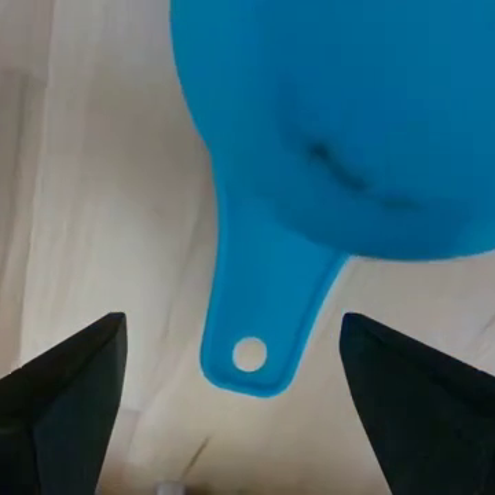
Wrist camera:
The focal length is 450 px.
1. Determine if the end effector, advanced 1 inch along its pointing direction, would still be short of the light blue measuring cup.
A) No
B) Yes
A
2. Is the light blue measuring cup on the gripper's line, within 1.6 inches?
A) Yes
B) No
B
